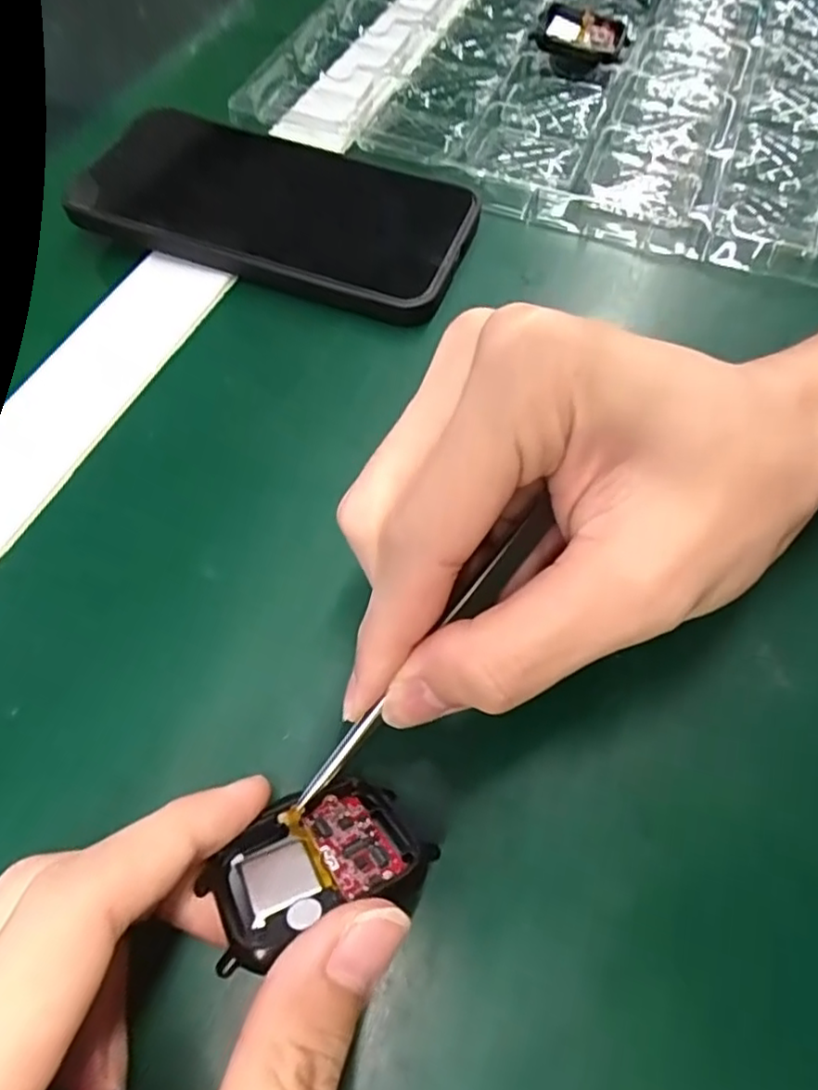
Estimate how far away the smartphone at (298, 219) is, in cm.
26.5
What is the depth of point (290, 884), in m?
0.138
